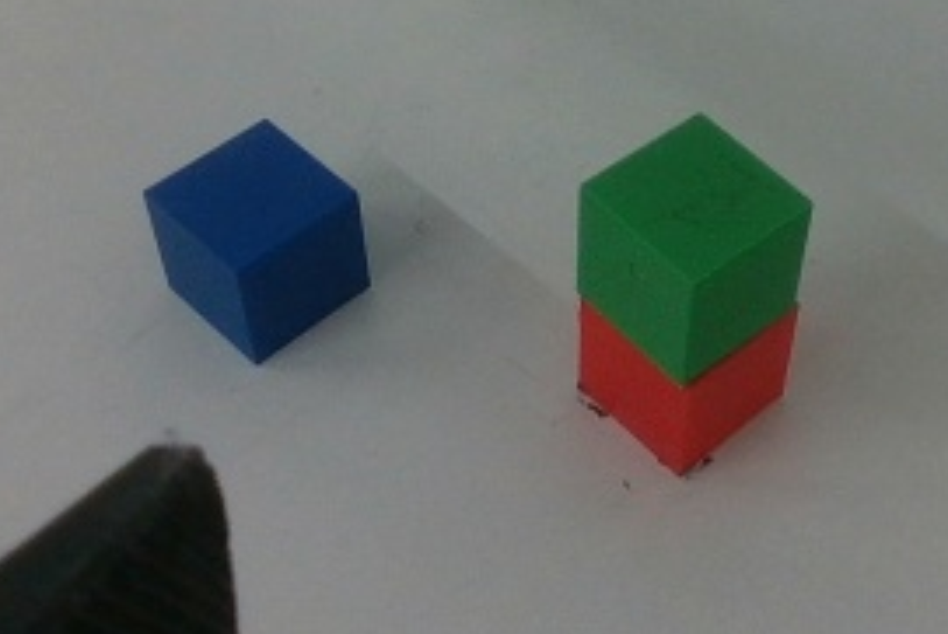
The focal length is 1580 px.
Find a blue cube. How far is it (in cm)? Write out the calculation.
Pixel: (260, 229)
Edge pixels: (204, 155), (317, 319)
Size in the image = sqrt((317 - 204)^2 + (319 - 155)^2) = 199 px
Physical size ≈ 6.8 cm
Depth = focal length * physical size / size in the image = 1580 * 6.8 / 199 = 54.0 cm
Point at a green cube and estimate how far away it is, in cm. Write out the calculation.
Pixel: (694, 218)
Edge pixels: (609, 168), (774, 320)
Size in the image = sqrt((774 - 609)^2 + (320 - 168)^2) = 224 px
Physical size ≈ 7.1 cm
Depth = focal length * physical size / size in the image = 1580 * 7.1 / 224 = 50.1 cm
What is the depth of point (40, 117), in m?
0.61
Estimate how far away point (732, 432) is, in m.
0.53
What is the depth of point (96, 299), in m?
0.55
